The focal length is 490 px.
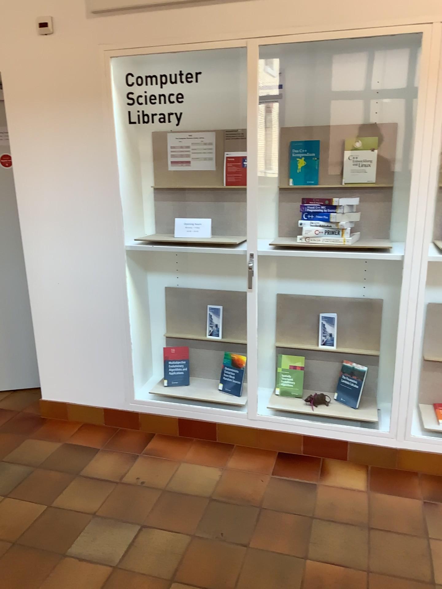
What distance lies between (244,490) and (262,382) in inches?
24.2

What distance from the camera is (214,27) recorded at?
2312mm

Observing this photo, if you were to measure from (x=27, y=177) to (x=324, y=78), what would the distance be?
5.70ft

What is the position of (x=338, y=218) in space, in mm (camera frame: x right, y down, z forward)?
(608, -357, 2516)

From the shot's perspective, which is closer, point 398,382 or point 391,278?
point 398,382

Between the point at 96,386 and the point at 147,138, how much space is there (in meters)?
1.56

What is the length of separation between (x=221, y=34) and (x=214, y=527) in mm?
2270

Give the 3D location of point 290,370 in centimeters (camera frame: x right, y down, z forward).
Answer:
(42, 50, 294)

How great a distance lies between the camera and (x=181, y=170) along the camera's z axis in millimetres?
2920

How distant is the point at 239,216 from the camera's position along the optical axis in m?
2.85

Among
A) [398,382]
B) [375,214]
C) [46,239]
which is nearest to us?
[398,382]

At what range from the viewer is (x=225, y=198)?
9.45 ft

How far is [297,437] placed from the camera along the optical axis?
2740 millimetres

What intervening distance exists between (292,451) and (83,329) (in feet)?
4.69

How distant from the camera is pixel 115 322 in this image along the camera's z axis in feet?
9.49

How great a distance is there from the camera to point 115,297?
2.85 metres

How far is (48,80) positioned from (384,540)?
279 centimetres

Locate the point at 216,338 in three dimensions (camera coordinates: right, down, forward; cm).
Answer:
(-2, 32, 312)

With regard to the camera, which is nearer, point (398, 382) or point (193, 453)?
point (398, 382)

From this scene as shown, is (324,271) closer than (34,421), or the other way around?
(324,271)

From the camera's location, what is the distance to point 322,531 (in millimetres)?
2166

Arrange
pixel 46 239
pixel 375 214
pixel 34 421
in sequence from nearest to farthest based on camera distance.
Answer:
pixel 375 214 → pixel 46 239 → pixel 34 421

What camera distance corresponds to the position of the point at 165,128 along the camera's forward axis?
114 inches
